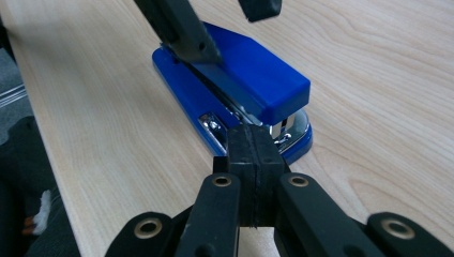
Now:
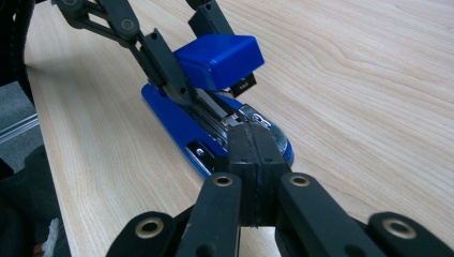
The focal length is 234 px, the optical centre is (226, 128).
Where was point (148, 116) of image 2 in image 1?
[147, 83]
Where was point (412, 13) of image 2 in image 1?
out of view
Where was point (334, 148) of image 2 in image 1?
[343, 119]
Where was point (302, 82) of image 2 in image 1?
[309, 53]
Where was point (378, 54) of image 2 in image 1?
[387, 27]
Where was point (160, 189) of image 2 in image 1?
[163, 157]
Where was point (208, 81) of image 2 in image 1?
moved
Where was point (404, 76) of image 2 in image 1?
[413, 50]
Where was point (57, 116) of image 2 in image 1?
[45, 81]
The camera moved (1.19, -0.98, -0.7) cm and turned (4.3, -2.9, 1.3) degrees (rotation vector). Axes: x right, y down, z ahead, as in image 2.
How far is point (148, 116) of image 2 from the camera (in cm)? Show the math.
In image 1: (147, 83)
Lens distortion: small
Corrected for the turn = (147, 83) rotated by (-4.3, 2.9, -1.3) degrees = (160, 103)
Parallax in y = 103 - 116 = -13 px
Pixels from centre = 103 - 128 = -25 px
Depth = (focal length · move down - pixels from centre · move ahead) / parallax = (234 · (-0.98) - (-25) · (-0.7)) / (-13) = (-229.32 - 17.5) / (-13) = -246.82 / (-13) = 19.0 cm
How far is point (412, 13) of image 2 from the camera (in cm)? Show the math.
In image 1: out of view, so can't triangulate
Estimated depth ≈ 23.7 cm
